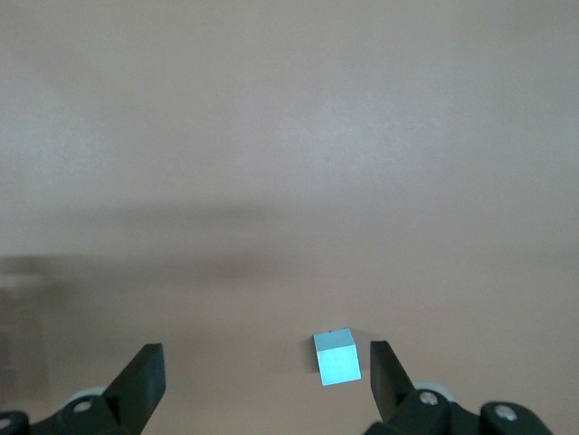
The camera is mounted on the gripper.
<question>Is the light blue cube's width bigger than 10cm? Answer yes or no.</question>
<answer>no</answer>
